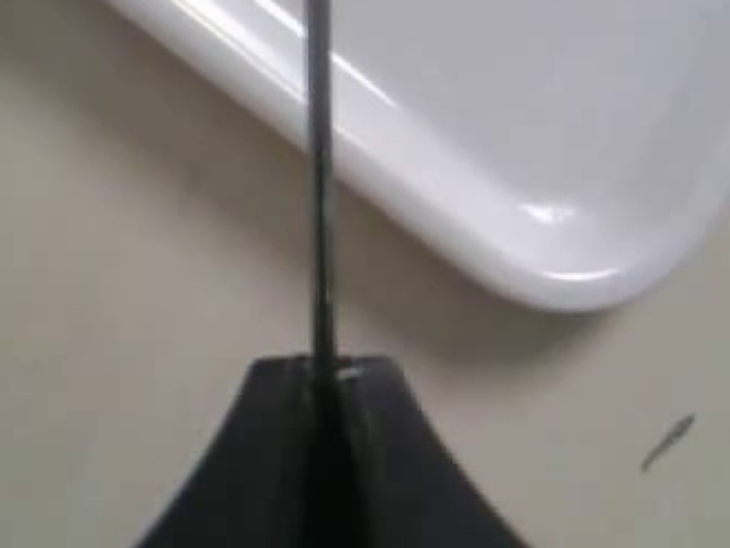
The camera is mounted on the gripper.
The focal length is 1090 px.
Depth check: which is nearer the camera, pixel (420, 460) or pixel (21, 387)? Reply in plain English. The nearer one is pixel (420, 460).
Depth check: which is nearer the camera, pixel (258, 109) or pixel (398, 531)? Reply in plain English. The nearer one is pixel (398, 531).
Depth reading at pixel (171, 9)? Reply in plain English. Roughly 6.4 in.
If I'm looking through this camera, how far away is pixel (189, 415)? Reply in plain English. Depth: 6.9 in.
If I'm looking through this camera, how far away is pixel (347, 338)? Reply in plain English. It's roughly 7.2 in from the lens.
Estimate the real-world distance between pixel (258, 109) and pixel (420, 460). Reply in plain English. Around 3.4 in, point to point.
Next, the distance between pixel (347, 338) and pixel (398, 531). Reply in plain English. Somewhere around 3.9 in.
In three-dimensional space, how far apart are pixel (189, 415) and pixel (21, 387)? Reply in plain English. Estimated: 1.0 in.
